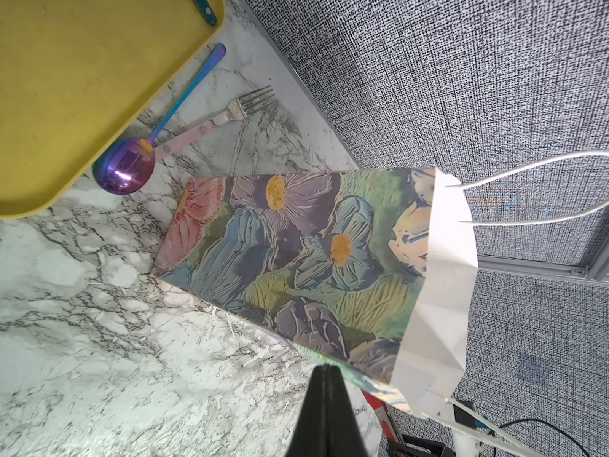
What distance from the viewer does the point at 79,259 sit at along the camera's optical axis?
0.238 metres

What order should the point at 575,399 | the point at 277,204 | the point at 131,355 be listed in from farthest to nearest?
1. the point at 575,399
2. the point at 131,355
3. the point at 277,204

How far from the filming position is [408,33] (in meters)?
0.346

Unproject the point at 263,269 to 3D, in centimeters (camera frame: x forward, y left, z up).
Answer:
(17.6, 2.7, -2.7)

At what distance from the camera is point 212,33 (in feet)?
1.003

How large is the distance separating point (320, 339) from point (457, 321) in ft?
0.562

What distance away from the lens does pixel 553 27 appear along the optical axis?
0.910 ft

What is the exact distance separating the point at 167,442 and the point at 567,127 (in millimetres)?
677

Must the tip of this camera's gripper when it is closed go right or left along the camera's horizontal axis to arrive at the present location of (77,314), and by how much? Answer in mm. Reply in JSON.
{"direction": "left", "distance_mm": 206}

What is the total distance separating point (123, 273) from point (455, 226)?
314 millimetres

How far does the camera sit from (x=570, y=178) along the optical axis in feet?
1.437

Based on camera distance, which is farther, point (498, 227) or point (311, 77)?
point (498, 227)

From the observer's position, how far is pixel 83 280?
0.240 metres

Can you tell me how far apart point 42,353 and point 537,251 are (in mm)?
1006

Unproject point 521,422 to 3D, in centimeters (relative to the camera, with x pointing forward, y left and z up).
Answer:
(64.3, -59.2, -49.5)

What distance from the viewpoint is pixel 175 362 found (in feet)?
0.989

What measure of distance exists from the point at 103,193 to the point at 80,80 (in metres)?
0.089

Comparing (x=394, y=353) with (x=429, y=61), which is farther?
(x=429, y=61)

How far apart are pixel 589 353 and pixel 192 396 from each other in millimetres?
943

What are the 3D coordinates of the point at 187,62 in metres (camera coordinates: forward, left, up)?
(0.288, 0.125, 0.168)

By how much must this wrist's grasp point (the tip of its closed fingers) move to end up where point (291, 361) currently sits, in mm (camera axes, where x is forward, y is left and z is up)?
(352, 28, -167)

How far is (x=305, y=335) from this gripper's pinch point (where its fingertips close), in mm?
39

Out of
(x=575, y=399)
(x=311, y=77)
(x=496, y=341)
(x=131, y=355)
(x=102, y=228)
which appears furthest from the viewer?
(x=496, y=341)

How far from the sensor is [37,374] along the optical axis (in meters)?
0.223

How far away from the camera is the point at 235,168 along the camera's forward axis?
1.134 ft

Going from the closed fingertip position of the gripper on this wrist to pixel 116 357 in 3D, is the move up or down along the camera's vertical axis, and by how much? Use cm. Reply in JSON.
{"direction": "down", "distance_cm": 6.7}

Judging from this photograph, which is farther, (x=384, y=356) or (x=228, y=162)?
(x=228, y=162)
